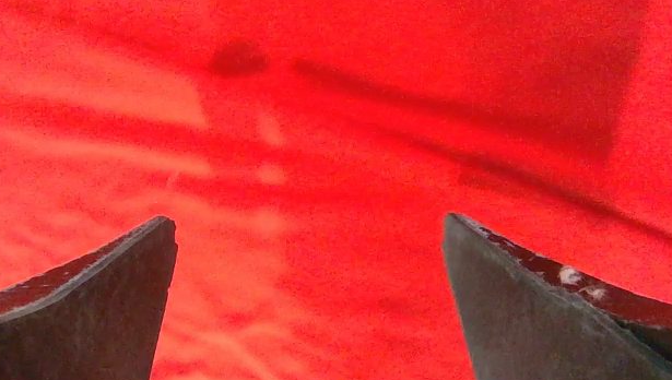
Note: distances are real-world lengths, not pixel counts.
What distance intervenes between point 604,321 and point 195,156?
17.8 centimetres

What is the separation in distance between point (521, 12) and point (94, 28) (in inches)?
7.42

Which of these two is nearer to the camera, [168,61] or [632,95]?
[632,95]

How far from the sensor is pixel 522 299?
0.317 feet

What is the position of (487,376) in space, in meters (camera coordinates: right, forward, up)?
(0.036, 0.117, -0.045)

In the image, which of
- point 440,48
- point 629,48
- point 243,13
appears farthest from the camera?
point 243,13

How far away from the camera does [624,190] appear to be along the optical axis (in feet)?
0.48

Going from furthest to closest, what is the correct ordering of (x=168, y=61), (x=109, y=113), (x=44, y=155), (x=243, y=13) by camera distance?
(x=44, y=155) > (x=109, y=113) > (x=168, y=61) > (x=243, y=13)

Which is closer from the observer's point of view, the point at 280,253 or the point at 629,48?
the point at 629,48

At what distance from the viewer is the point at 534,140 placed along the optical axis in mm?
152

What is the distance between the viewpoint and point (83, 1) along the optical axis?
21.4 centimetres

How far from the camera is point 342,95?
175mm

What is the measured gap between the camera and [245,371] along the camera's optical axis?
0.23 m

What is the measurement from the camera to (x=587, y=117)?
0.14 meters

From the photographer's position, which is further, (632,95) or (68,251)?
(68,251)

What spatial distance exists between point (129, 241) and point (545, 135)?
12.6cm

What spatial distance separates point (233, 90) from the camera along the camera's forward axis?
19.3 cm

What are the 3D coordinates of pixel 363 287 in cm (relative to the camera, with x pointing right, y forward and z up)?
(1.1, 19.3, -3.9)

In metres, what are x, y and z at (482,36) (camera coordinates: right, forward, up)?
(0.046, 0.150, 0.049)

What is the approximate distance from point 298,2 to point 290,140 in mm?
53

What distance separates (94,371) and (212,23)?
5.65 inches

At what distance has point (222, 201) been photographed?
211 millimetres

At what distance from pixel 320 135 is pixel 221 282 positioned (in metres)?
0.09
